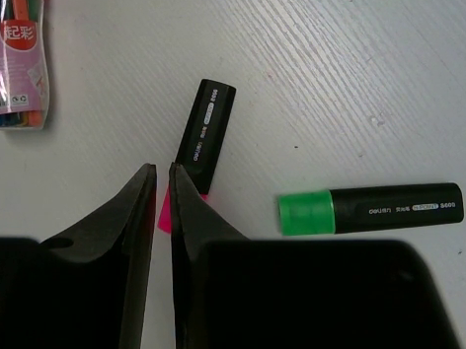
Work out how far the green-ended marker at (335, 211) is from the magenta-ended marker at (203, 135). No need to be exact.

about 9 cm

What length does the green-ended marker at (335, 211) have? No need to be exact.

about 10 cm

